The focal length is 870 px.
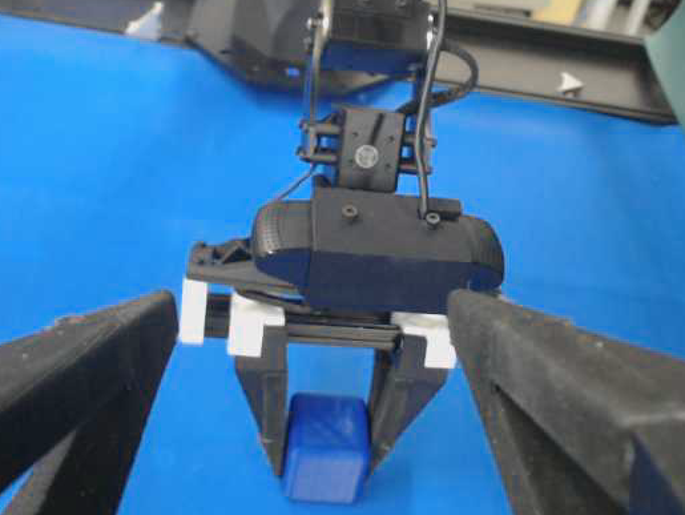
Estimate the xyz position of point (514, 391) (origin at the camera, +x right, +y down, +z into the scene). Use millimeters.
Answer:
(24, 19, 123)

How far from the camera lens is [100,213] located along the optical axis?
0.571m

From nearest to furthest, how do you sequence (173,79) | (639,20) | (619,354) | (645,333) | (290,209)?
(619,354) < (290,209) < (645,333) < (173,79) < (639,20)

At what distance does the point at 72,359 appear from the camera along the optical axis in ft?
0.359

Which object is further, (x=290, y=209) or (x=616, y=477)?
(x=290, y=209)

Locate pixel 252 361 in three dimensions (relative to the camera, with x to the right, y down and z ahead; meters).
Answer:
(-0.036, 0.042, 0.345)

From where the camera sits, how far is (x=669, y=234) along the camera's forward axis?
0.670 m

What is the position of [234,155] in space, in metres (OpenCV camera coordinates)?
(-0.081, -0.077, 0.650)

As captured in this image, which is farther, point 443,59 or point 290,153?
point 443,59

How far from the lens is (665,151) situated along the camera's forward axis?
0.760m

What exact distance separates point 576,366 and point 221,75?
0.663m

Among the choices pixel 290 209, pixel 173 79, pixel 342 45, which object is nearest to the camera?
pixel 290 209

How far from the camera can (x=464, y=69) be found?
2.648 ft

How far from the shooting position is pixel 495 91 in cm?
77.7

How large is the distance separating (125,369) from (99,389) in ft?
0.034

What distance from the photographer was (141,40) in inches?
29.38

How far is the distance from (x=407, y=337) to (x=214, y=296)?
0.266 ft

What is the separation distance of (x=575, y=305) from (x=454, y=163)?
0.163 metres

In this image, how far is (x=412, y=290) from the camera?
1.038ft

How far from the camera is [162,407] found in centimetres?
46.2

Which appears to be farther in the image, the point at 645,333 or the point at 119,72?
the point at 119,72

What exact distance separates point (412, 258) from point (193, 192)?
0.331m

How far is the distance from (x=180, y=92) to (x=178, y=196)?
0.136 m
